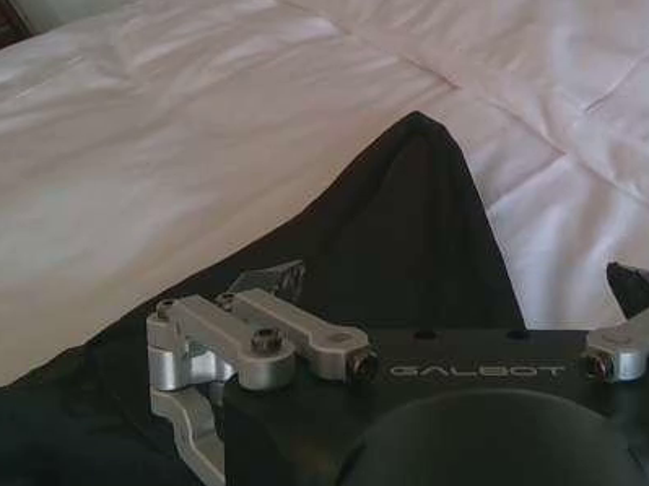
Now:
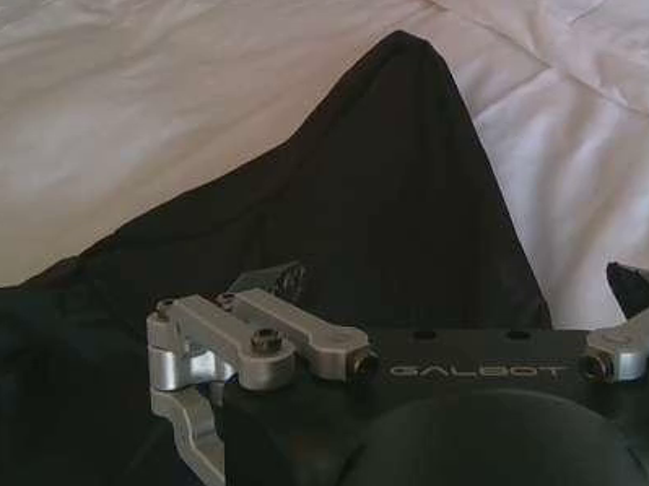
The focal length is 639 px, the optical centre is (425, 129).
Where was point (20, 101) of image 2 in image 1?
[36, 171]
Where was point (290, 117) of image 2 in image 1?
[301, 200]
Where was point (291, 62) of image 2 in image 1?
[304, 139]
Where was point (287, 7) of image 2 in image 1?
[301, 79]
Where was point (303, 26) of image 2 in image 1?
[316, 100]
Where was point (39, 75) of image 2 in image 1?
[57, 143]
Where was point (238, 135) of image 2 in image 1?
[248, 217]
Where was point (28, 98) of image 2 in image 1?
[44, 168]
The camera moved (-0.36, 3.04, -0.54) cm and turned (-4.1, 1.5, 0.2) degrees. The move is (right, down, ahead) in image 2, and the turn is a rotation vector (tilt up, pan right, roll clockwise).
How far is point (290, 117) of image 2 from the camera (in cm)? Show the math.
Match in image 1: (301, 200)
Lens distortion: small
Without the rotation = (301, 200) rotated by (4.1, -1.5, -0.2) degrees = (284, 155)
Shift in y = 155 - 117 = 38 px
Pixels from centre = 155 - 129 = 26 px
Depth = (focal length · move down - pixels from centre · move ahead) / shift = (639 · 3.04 - 26 · (-0.54)) / 38 = (1942.56 - (-14.04)) / 38 = 1956.6 / 38 = 51.5 cm
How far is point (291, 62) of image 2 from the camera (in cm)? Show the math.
Match in image 1: (304, 139)
Lens distortion: small
Without the rotation = (304, 139) rotated by (4.1, -1.5, -0.2) degrees = (286, 94)
Shift in y = 94 - 62 = 32 px
Pixels from centre = 94 - 129 = -35 px
Depth = (focal length · move down - pixels from centre · move ahead) / shift = (639 · 3.04 - (-35) · (-0.54)) / 32 = (1942.56 - 18.9) / 32 = 1923.66 / 32 = 60.1 cm
